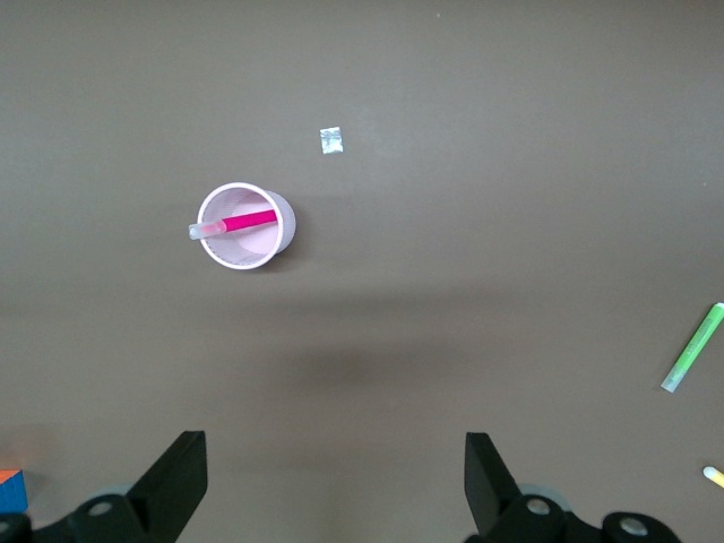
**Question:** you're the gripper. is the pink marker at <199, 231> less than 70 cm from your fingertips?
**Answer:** Yes

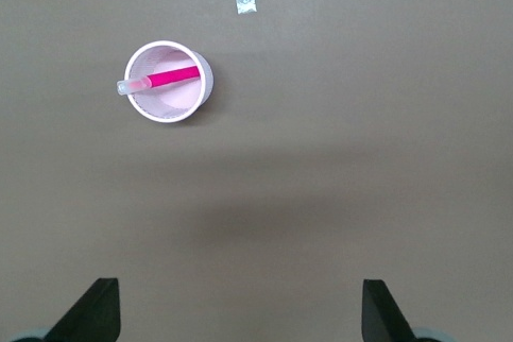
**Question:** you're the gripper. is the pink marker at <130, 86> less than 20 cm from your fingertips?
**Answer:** No

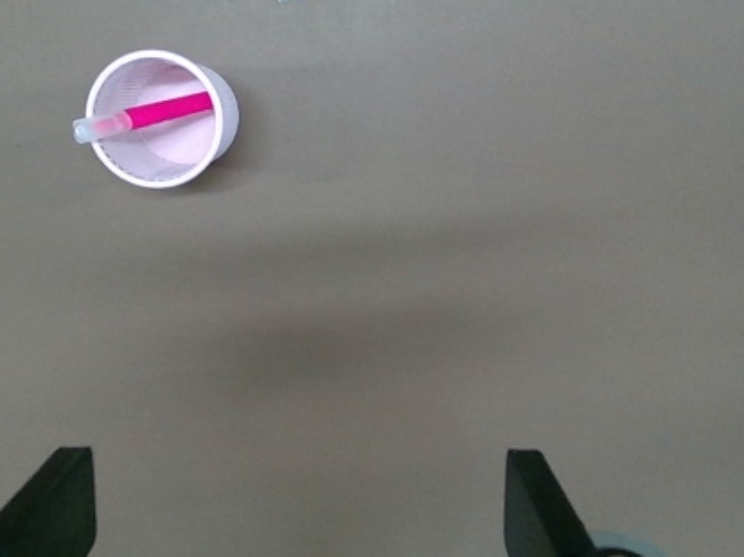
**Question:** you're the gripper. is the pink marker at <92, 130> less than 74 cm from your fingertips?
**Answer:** Yes

